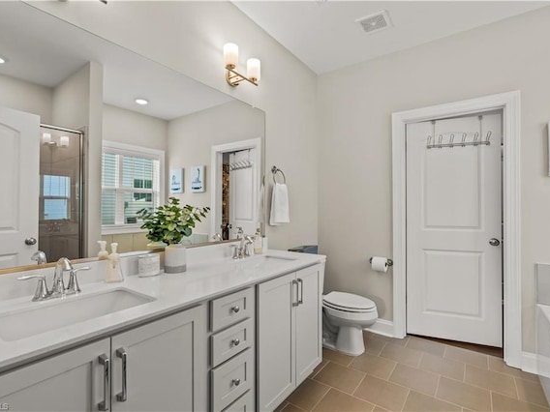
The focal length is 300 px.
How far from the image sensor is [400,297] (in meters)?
2.74

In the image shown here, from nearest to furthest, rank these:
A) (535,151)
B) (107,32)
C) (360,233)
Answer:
(107,32) < (535,151) < (360,233)

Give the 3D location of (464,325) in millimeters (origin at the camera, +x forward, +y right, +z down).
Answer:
(2569, 1644, 1038)

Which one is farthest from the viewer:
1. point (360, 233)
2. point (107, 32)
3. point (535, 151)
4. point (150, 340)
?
point (360, 233)

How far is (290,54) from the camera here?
2.82 metres

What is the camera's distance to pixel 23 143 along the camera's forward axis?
1204 mm

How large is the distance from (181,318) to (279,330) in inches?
28.5

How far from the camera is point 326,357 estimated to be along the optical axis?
2.39 meters

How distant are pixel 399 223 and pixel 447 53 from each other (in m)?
1.53

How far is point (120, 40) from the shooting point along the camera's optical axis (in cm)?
153

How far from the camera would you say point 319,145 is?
10.6ft

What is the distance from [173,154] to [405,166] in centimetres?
209

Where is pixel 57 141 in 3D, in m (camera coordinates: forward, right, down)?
(1.29, -0.94, -0.28)

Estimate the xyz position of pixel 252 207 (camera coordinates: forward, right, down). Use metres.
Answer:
(2.40, -0.18, 0.01)

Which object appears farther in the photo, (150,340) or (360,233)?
(360,233)

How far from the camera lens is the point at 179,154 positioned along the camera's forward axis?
1814 mm

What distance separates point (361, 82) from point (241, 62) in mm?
1339

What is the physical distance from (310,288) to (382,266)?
40.5 inches

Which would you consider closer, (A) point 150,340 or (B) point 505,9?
(A) point 150,340

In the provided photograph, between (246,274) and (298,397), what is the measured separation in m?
0.92

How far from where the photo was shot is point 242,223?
2328 millimetres

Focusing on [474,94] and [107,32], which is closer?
[107,32]

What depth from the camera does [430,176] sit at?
270 cm
